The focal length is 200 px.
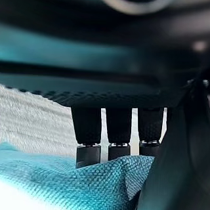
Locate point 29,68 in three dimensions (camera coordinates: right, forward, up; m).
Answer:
(-0.023, 0.067, 0.011)

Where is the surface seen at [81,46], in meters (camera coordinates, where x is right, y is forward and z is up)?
(-0.006, 0.059, 0.016)

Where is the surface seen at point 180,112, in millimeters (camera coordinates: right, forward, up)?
(28, 71, -3)

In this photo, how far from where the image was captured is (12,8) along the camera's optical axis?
54mm

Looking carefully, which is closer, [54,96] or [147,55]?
[147,55]

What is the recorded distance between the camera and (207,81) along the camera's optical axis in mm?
65

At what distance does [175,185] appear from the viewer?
0.226 ft

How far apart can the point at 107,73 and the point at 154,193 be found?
0.183 ft

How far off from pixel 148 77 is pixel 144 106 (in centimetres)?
3.0

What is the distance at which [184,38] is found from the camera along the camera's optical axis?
52mm

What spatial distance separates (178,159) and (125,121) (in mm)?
54

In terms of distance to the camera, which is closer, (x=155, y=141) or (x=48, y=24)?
(x=48, y=24)

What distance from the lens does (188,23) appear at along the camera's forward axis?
50mm

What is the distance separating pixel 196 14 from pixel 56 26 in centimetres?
3.5

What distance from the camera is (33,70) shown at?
67mm

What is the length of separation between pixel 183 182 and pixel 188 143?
0.57 inches

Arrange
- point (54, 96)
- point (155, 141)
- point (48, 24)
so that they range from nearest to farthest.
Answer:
point (48, 24), point (54, 96), point (155, 141)

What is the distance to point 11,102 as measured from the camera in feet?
1.69

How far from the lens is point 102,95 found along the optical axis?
88 millimetres

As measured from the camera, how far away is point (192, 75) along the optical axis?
60 millimetres

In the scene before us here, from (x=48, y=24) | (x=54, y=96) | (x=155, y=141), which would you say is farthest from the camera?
(x=155, y=141)

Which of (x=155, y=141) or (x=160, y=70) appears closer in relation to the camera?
(x=160, y=70)

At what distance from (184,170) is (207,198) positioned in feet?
0.04
